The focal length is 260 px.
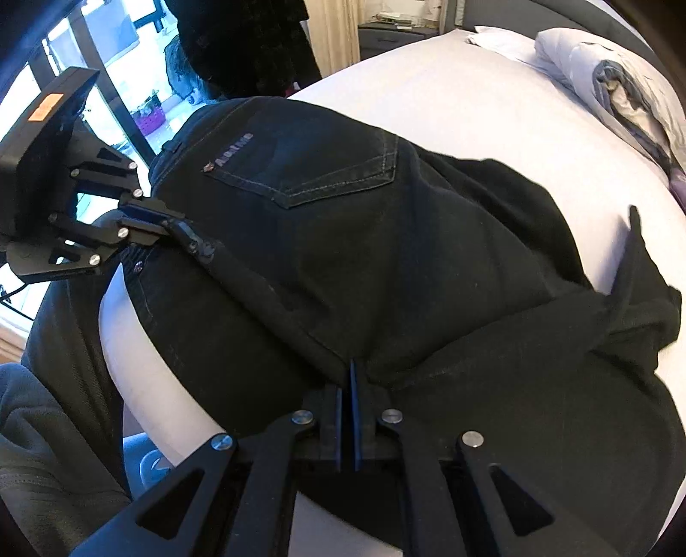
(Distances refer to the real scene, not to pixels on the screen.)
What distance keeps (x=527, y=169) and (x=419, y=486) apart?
0.32m

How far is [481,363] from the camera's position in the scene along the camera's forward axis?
0.13 metres

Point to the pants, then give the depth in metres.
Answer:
[386, 239], 0.159 metres

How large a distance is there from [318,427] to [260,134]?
247 mm

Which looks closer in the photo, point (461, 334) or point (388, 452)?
point (388, 452)

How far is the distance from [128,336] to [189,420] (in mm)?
99

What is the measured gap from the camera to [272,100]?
0.738 ft

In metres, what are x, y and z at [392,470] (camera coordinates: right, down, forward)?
(0.015, 0.053, 0.068)

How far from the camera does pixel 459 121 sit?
25.3cm

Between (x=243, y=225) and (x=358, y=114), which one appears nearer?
(x=243, y=225)

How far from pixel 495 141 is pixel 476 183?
5.52 inches

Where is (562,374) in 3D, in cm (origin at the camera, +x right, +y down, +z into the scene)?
(13.9, 4.8, 11.9)

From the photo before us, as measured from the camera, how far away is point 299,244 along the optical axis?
0.514 ft

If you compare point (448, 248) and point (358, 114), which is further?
point (358, 114)

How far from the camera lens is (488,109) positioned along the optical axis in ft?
0.89

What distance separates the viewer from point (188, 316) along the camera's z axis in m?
0.16

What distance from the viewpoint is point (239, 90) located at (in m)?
0.67

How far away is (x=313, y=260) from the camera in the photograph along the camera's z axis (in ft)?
0.51
